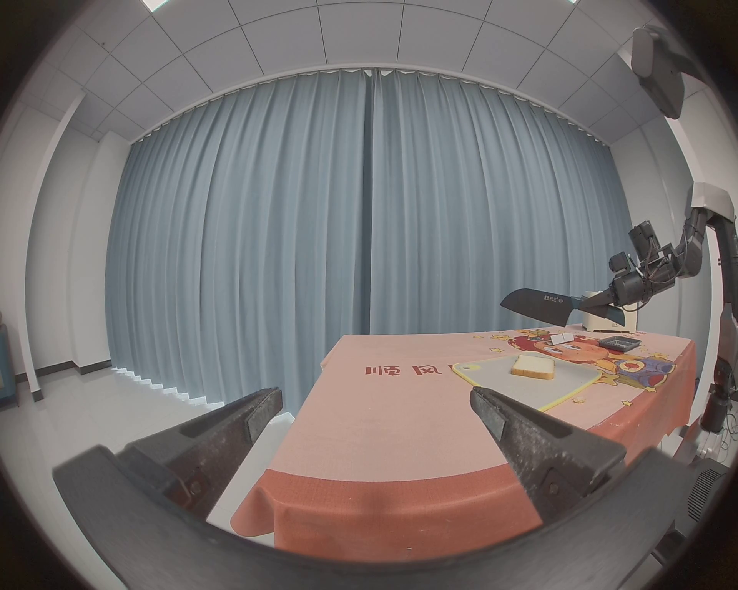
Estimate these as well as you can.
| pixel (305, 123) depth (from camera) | 115cm |
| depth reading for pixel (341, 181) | 116cm |
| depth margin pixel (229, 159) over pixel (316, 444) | 100cm |
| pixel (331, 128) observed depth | 115cm |
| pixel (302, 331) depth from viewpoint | 119cm |
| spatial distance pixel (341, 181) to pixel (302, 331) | 97cm |
